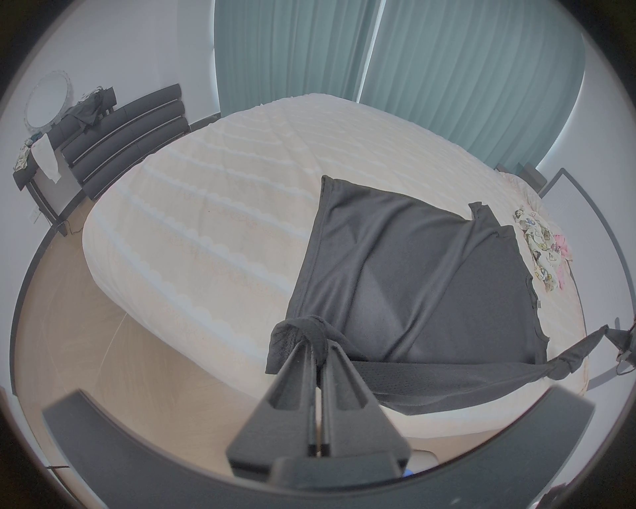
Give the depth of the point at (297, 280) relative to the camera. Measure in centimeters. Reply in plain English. The camera sees the point at (297, 280) at a depth of 19.8 cm.
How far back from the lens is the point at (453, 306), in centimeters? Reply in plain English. The depth at the point at (453, 306) is 20.2 cm.
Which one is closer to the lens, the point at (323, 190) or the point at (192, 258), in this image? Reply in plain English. In the depth comparison of the point at (323, 190) and the point at (192, 258), the closer one is the point at (192, 258).
